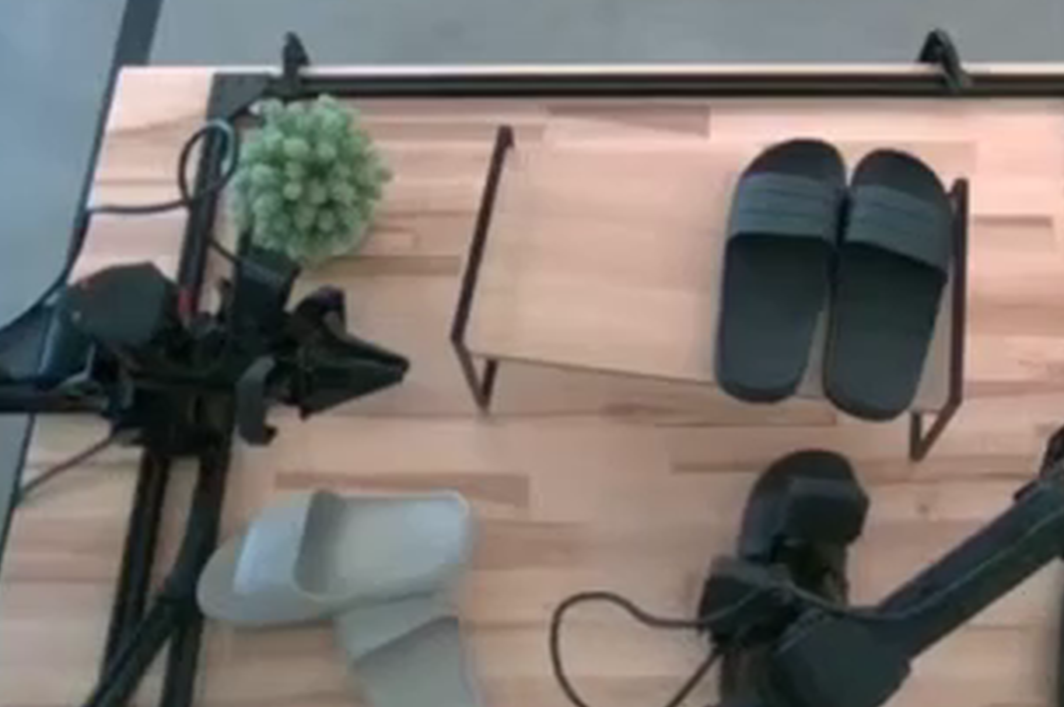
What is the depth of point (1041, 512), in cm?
66.2
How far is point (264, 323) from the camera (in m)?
0.83
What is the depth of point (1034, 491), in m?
0.67
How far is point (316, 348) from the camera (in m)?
0.83
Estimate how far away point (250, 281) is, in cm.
82.2
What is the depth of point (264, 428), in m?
0.78
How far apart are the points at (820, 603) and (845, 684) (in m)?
0.12
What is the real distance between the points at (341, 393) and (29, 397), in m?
0.29
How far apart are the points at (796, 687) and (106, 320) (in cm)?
52.0
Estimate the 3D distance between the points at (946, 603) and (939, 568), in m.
0.02
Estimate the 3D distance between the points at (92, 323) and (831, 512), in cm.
54.5
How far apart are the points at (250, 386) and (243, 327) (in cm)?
7.6
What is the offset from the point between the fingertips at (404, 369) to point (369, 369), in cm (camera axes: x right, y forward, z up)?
-2.3, -1.8, 0.2
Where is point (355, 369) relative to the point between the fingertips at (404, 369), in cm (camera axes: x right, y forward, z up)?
-3.2, -2.1, 0.2
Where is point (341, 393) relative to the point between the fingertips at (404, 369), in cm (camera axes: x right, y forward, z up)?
-4.4, -1.9, -1.6
